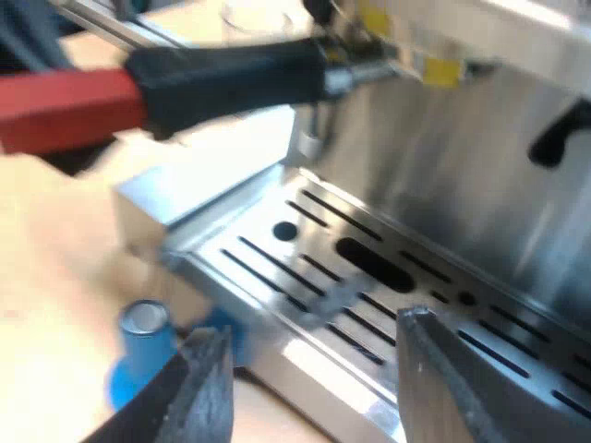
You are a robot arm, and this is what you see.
Quick one: the blue tamper near x=143, y=346 or the wooden table near x=55, y=277, which is farther out from the camera?
the wooden table
Depth estimate for the slotted drip tray near x=368, y=277, please. (Unit: mm) No need to be exact. Say it as you would aloud.
three hundred thirty-one millimetres
nearer the camera? the handle near x=232, y=78 or the point at x=574, y=159
the handle near x=232, y=78
Give me the depth of the point at x=310, y=262. (Unit: mm) No need to be exact. Say it as you would aloud.
three hundred thirty-eight millimetres
Can you tell me whether the point at x=565, y=279 or the point at x=242, y=78 is closer to the camera?
the point at x=242, y=78
The point at x=212, y=36 — depth? (Unit: mm) No need to be exact. Say it as you would aloud.
six hundred fifty-seven millimetres
